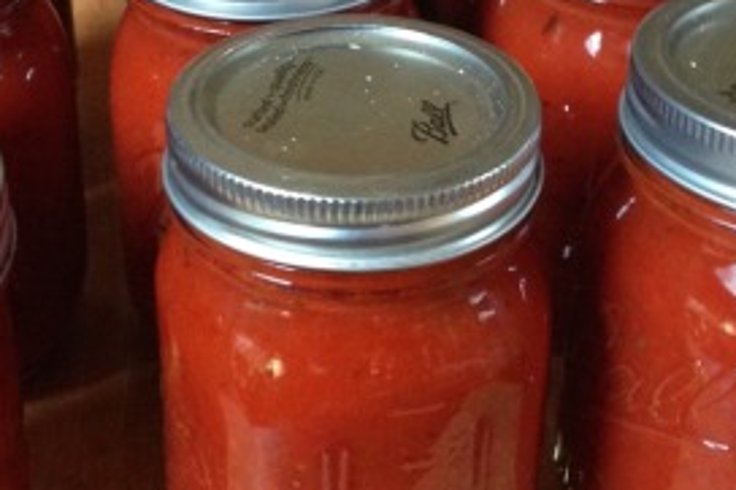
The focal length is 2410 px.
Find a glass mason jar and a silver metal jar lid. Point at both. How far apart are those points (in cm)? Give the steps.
Glass mason jar: at (353, 347), depth ≈ 47.0 cm
Silver metal jar lid: at (353, 144), depth ≈ 47.8 cm
Offset in the image plane ≈ 4.0 cm
Depth offset = 47.8 - 47.0 = 0.8 cm
Total distance = √(offset in the image plane² + depth offset²) = √(4.0² + 0.8²) = 4.1 cm
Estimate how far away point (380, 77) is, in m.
0.501
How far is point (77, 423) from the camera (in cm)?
58.8
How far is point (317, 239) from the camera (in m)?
0.457
